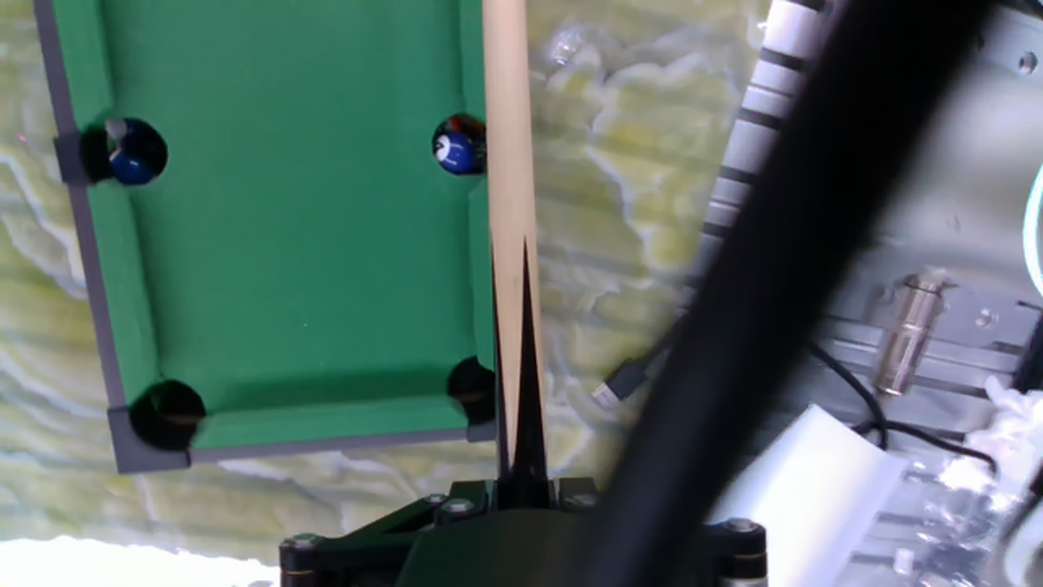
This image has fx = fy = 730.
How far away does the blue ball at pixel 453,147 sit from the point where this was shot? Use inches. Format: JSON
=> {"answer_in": 16.6}
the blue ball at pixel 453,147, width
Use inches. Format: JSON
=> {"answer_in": 0.9}
